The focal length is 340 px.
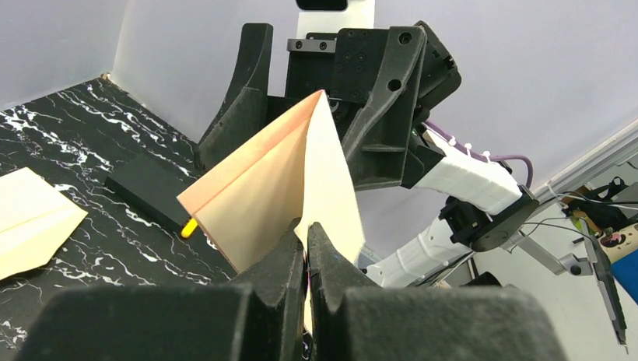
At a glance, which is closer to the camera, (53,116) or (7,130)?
(7,130)

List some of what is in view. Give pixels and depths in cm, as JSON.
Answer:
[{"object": "envelope", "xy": [22, 222], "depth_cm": 48.1}, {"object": "letter", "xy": [271, 184], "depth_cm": 13.1}]

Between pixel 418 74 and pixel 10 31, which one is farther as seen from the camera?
pixel 10 31

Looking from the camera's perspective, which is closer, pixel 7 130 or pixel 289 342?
pixel 289 342

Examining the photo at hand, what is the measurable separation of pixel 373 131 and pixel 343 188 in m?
0.064

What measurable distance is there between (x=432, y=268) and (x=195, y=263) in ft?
1.393

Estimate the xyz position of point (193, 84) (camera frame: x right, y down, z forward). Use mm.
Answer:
(-309, -236, 819)

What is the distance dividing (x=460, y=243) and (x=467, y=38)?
0.398 meters

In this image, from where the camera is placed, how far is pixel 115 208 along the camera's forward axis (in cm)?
58.9

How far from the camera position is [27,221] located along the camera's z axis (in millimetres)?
486

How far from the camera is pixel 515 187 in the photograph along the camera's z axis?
18.18 inches

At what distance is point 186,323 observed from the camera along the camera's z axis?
3.1 centimetres

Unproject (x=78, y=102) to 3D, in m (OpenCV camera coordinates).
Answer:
(-0.515, -0.167, 0.700)

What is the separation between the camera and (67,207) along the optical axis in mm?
535

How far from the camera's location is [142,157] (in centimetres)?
67.6

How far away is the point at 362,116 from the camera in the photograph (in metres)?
0.190

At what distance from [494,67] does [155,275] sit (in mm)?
740

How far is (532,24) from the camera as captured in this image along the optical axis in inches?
24.48
